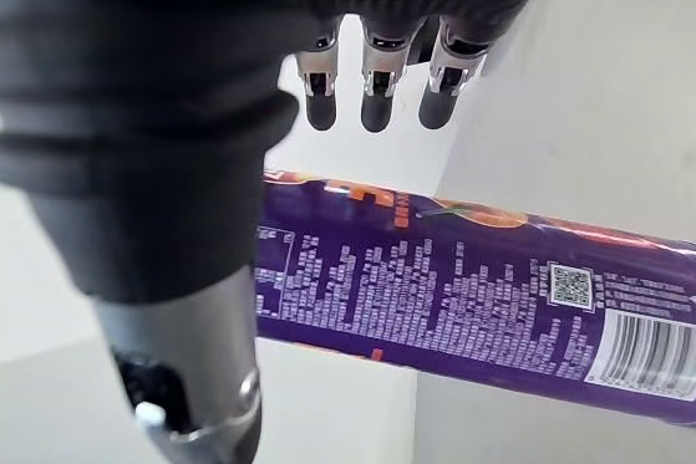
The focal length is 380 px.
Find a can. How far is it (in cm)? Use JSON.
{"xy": [477, 304], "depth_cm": 11.0}
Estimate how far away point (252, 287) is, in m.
0.07
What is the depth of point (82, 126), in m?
0.05
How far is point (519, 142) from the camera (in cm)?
35.9
